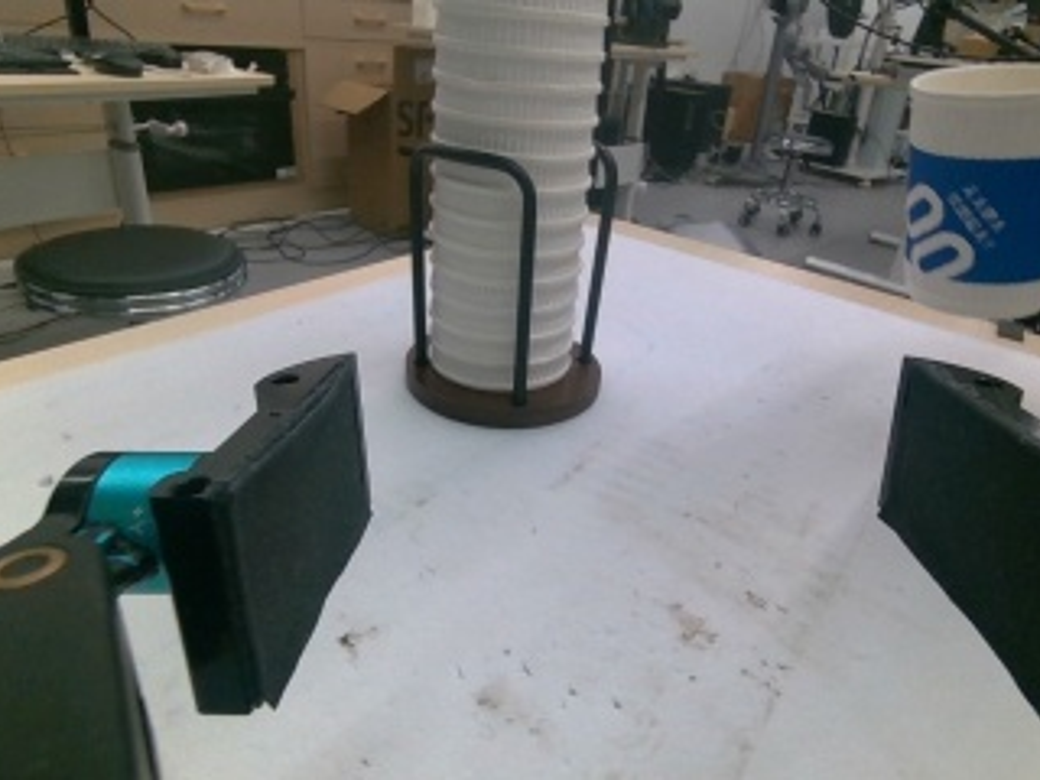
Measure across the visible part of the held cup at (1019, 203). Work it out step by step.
Real size ≈ 10.8 cm
Endpoints: (1014, 317), (1027, 68)
Size in pixels = √((1027 - 1014)² + (317 - 68)²) = 249 px
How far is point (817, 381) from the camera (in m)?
0.436
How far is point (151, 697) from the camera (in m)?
0.204
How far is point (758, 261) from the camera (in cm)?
65.5
